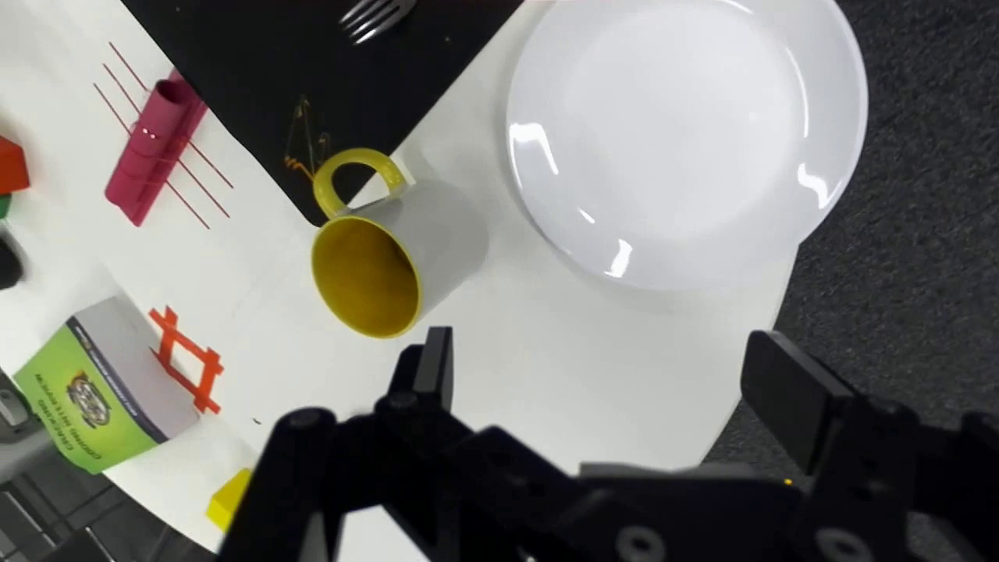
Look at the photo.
Teleop here, how wide is the mug so I can set the jaws?
From the image, the width of the mug is estimated at 112 mm.

Which is the closer of the two, the mug or the plate?
Out of the mug and the plate, closest to the camera is the plate.

